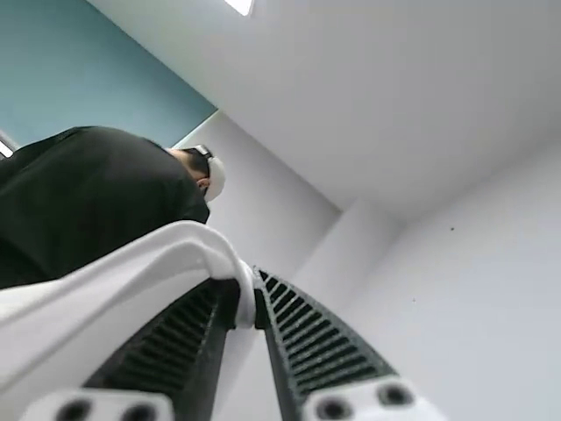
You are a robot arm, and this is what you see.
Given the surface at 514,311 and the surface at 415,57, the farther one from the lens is the surface at 415,57.
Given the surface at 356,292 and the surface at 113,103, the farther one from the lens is the surface at 113,103.
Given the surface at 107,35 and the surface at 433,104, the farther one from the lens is the surface at 107,35.
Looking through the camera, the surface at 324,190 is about one hundred ninety centimetres away.
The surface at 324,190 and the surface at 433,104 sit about seventy-four centimetres from each other.
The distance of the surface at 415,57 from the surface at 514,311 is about seventy-five centimetres.
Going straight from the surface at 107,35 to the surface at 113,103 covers forty-three centimetres.
